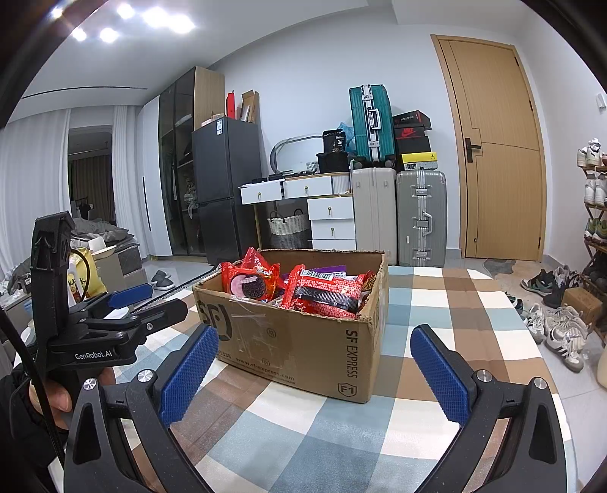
[INFO] the spot at pixel (168, 170) range from camera: 2.3 m.
[INFO] closer to viewer the spot at pixel (456, 251) vs the spot at pixel (163, 370): The spot at pixel (163, 370).
[INFO] the spot at pixel (444, 180) depth: 1.3 m.
